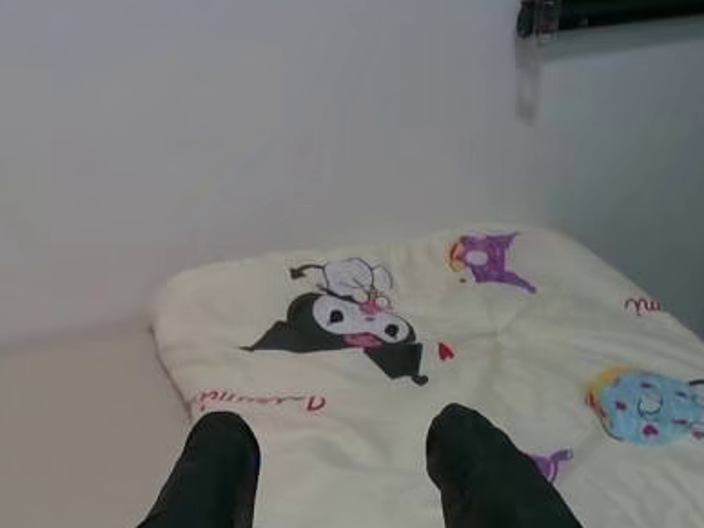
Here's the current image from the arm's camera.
Checking the spot at (479,501) against the spot at (447,398), the farther from the camera turns out to be the spot at (447,398).
Checking the spot at (131,162) against the spot at (332,472), the farther from the camera turns out to be the spot at (131,162).
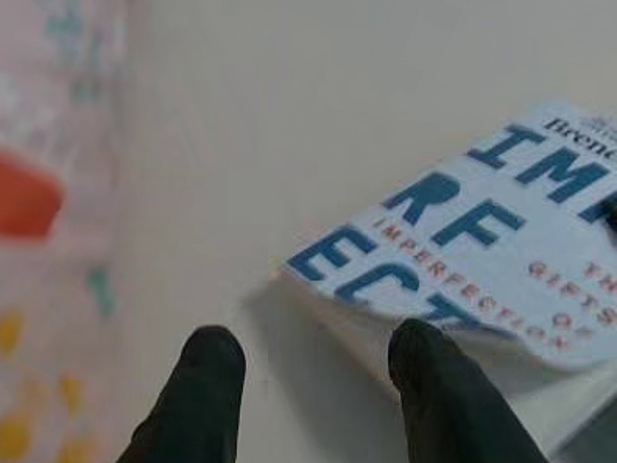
Checking the spot at (19,286) against the spot at (532,332), the farther from the camera turns out to be the spot at (532,332).
Checking the spot at (254,75) against the spot at (259,315), the farther from the camera turns out to be the spot at (254,75).
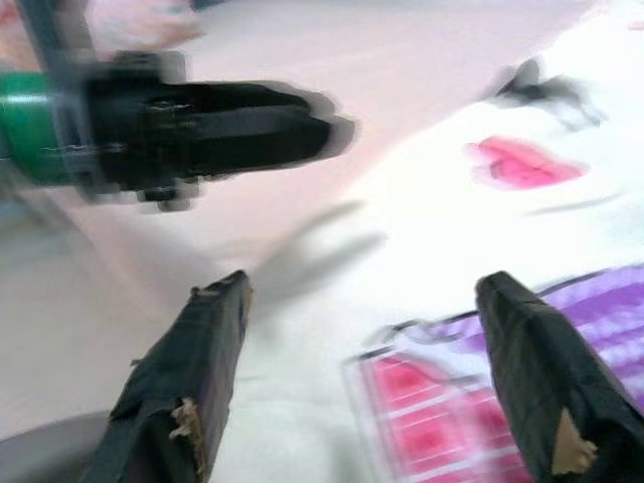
Checking the spot at (206,426) against the spot at (591,166), the farther from the camera turns out to be the spot at (591,166).
Checking the spot at (26,143) against the spot at (281,368), the farther from the camera turns out to be the spot at (281,368).
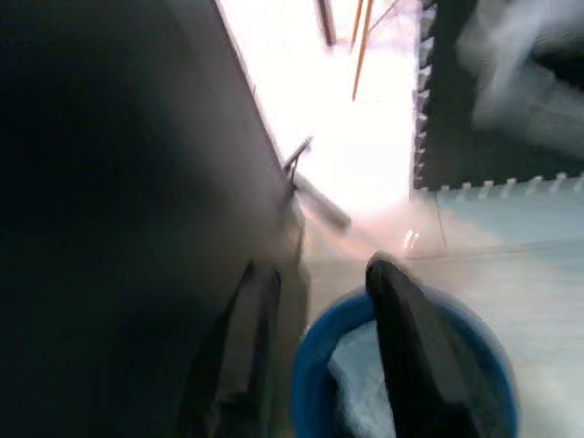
Checking the spot at (340,380) against the spot at (321,236), the farther from the camera turns out to be the spot at (321,236).
Checking the spot at (250,123) against the spot at (509,179), the farther from the camera turns out to be the spot at (509,179).
